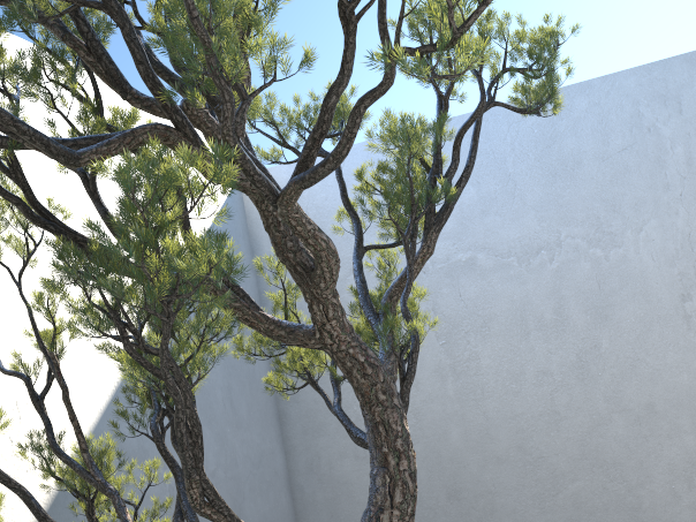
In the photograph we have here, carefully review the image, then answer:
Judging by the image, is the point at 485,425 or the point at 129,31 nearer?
the point at 129,31

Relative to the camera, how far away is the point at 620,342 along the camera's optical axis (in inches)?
213

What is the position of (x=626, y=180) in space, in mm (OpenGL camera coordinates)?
(1501, 435, -5497)

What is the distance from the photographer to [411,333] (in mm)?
3039

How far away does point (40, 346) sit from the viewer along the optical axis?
3219 mm

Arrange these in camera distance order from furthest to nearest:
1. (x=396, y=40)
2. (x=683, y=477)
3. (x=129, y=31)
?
(x=683, y=477)
(x=129, y=31)
(x=396, y=40)

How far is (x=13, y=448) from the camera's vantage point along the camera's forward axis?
13.1 feet

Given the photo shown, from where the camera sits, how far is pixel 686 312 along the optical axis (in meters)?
5.29

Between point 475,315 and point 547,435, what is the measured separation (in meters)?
0.79

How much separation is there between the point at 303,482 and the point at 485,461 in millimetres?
1135

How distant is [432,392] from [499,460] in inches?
21.5

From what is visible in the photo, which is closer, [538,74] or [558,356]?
[538,74]

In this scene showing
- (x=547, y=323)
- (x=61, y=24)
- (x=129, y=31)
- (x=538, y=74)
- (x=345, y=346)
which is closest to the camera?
(x=129, y=31)

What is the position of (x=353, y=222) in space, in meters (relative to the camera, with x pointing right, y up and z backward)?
(0.02, 0.12, -3.41)

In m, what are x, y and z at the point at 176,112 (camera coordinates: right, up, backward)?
(-0.41, 0.36, -2.56)

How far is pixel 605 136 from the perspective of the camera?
5.57m

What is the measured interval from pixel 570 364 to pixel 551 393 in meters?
0.19

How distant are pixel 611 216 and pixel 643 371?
861 millimetres

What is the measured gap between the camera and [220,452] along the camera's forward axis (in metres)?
5.41

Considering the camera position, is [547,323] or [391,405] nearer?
[391,405]

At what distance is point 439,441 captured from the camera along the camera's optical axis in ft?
18.8

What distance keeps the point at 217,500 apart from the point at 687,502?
335cm

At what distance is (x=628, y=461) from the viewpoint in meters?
5.31
